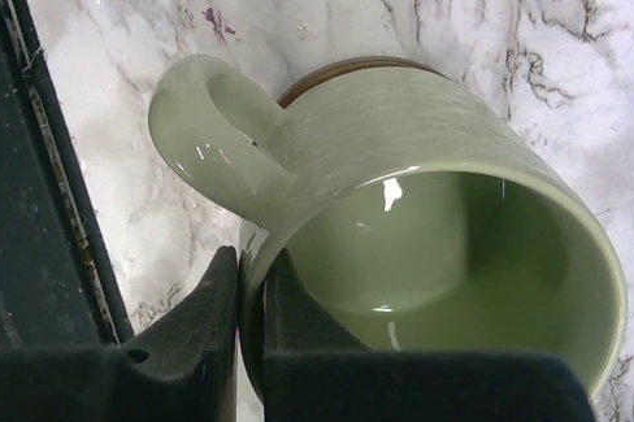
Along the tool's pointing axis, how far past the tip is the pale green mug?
29mm.
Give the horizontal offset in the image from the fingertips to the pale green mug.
56mm to the right.
